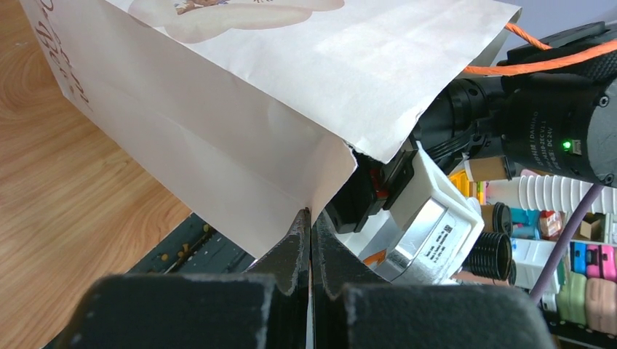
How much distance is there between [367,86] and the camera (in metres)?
0.13

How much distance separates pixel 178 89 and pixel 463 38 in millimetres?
141

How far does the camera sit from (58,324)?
260 millimetres

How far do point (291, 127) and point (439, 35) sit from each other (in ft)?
0.30

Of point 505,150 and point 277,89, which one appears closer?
point 277,89

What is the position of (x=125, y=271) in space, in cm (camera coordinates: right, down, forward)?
(-17.8, 8.9, 29.4)

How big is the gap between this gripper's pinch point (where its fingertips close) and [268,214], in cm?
2.8

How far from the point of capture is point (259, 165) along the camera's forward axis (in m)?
0.15

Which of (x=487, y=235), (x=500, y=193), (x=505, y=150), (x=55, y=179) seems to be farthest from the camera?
(x=500, y=193)

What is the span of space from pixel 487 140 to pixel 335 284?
0.582 ft

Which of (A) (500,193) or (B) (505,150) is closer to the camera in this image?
(B) (505,150)

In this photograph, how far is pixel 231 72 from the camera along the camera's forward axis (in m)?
0.12

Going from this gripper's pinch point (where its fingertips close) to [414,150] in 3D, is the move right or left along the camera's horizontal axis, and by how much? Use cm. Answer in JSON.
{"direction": "right", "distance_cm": 5.6}

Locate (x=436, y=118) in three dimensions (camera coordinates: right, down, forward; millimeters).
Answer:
(75, -36, 193)

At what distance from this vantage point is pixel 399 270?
0.471 feet

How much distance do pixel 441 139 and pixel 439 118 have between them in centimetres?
1.3

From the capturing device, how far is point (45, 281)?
25.5 cm

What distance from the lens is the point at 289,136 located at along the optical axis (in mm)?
127

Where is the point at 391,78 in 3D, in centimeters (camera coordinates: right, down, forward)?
(3.2, -4.1, 13.0)

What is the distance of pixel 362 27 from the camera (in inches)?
6.03

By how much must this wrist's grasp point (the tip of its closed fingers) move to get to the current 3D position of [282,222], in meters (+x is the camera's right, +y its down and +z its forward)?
(-0.015, 0.006, 0.013)

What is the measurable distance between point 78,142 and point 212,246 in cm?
16.2

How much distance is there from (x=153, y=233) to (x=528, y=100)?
325 mm

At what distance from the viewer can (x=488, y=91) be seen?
0.20 metres

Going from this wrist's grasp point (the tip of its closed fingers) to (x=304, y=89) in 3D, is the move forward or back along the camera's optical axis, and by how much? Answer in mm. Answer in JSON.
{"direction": "back", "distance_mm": 26}

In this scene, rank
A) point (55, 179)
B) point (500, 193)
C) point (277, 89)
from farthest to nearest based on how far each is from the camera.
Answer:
point (500, 193) > point (55, 179) > point (277, 89)

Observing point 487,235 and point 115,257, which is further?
point 487,235
